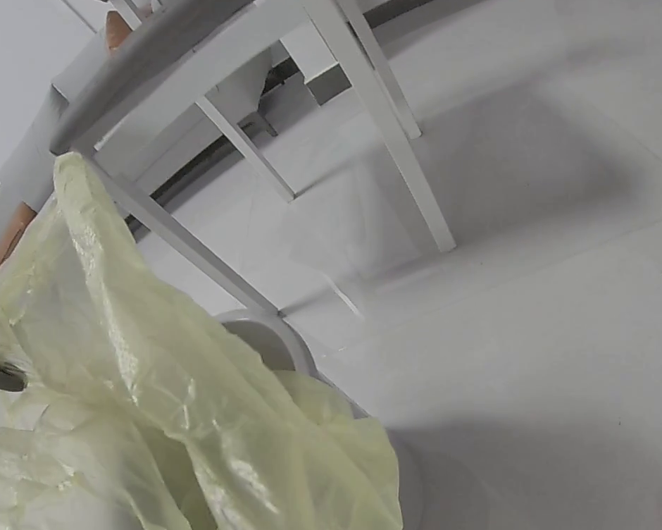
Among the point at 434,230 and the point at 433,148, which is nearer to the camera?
the point at 434,230

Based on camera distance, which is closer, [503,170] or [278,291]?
[503,170]

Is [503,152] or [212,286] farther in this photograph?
[212,286]

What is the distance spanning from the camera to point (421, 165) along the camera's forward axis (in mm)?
712

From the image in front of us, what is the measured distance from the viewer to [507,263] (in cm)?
45.9

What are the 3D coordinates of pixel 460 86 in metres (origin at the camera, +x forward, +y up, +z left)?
(0.861, 0.455, -0.306)

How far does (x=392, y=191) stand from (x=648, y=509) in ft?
2.088

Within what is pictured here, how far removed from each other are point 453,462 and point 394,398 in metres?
0.114

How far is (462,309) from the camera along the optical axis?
1.484ft

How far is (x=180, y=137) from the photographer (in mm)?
1276

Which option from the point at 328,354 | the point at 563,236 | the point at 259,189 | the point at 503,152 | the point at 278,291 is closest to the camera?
the point at 563,236

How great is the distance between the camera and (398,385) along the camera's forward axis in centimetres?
43.1

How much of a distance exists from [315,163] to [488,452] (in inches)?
33.01

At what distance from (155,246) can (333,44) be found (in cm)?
126.9

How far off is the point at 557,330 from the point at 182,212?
1.428 meters

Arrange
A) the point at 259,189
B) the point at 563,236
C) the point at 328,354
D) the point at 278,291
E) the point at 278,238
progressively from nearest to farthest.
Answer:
the point at 563,236, the point at 328,354, the point at 278,291, the point at 278,238, the point at 259,189

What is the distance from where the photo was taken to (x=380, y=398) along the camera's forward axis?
43.4 cm

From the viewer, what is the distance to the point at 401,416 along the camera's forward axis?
0.402 m

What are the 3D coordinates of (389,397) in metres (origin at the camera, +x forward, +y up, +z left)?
(0.427, -0.163, -0.072)

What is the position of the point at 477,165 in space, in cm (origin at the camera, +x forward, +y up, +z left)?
(62.5, 18.4, -25.3)

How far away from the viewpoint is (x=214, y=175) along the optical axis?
149.8 cm

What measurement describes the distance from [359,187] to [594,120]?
46.9 cm

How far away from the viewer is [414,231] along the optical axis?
0.601 metres
